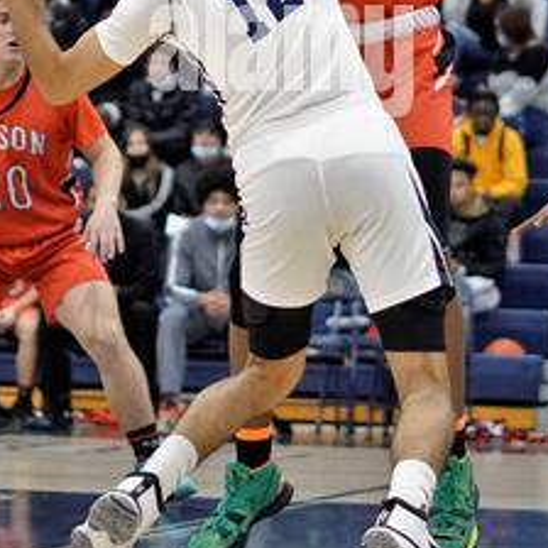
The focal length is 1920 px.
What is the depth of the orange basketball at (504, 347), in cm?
1302.3
